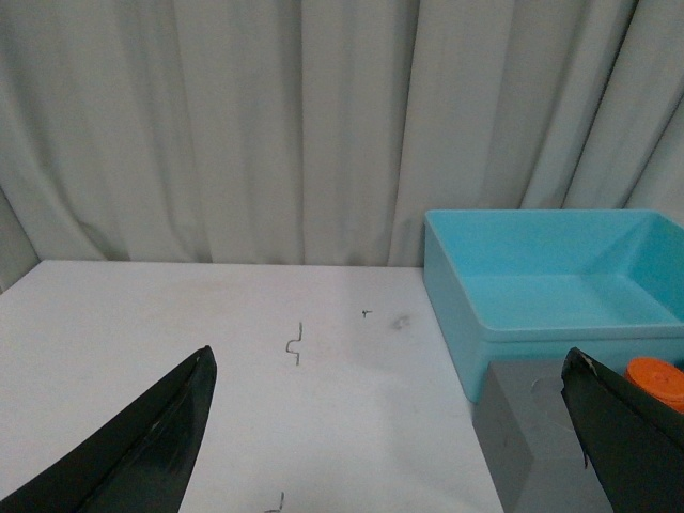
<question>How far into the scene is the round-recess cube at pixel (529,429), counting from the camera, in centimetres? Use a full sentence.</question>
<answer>The depth of the round-recess cube at pixel (529,429) is 29.0 centimetres.</answer>
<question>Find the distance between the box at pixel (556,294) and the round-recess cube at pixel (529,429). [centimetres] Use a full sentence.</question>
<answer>The round-recess cube at pixel (529,429) lies at a distance from the box at pixel (556,294) of about 32.3 centimetres.</answer>
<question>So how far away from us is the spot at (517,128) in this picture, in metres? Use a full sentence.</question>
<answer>In this image, the depth of the spot at (517,128) is roughly 0.508 metres.</answer>
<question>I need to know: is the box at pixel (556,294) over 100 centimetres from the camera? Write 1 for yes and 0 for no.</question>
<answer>0</answer>
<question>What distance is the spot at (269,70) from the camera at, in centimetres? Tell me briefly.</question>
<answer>The spot at (269,70) is at a depth of 46.2 centimetres.</answer>
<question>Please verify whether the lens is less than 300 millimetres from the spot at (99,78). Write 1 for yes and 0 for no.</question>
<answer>0</answer>
